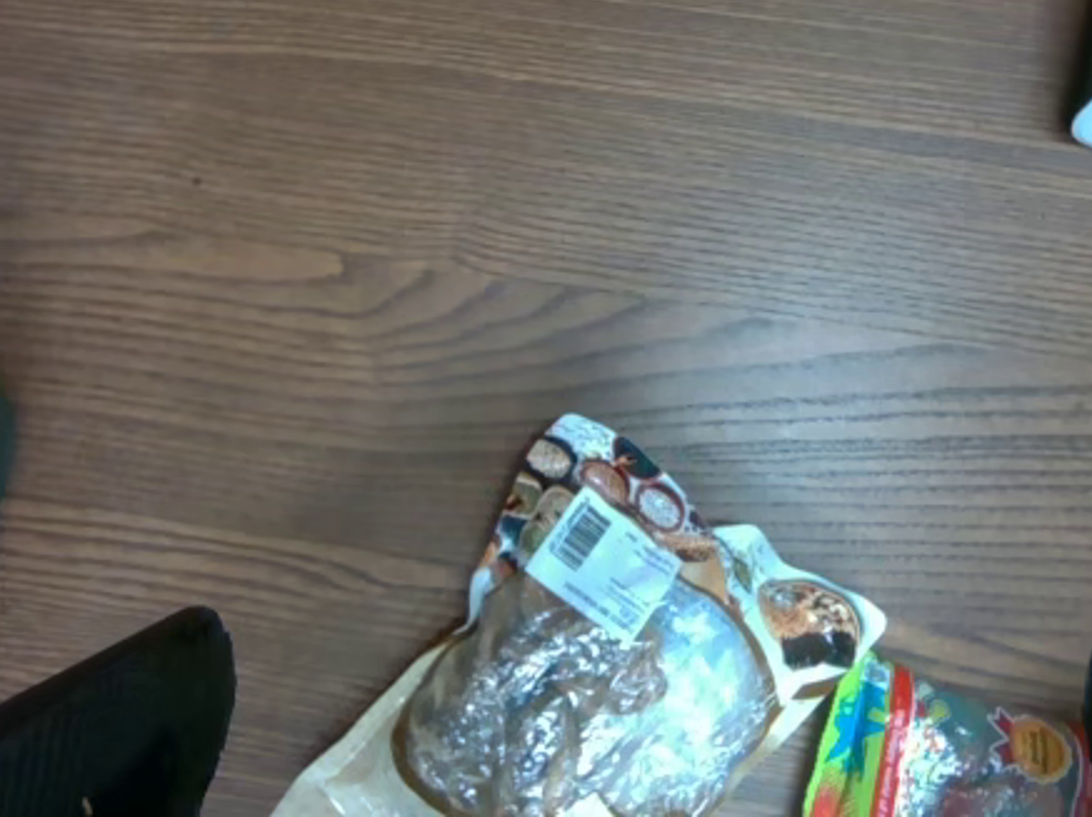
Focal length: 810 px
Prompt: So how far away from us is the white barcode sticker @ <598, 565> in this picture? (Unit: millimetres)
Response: ~306 millimetres

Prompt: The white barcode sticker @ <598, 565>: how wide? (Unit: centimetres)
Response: ~4.9 centimetres

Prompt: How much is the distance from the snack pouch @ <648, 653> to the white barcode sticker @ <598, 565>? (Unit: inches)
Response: ~1.5 inches

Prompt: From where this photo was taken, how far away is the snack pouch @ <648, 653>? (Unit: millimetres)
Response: ~302 millimetres

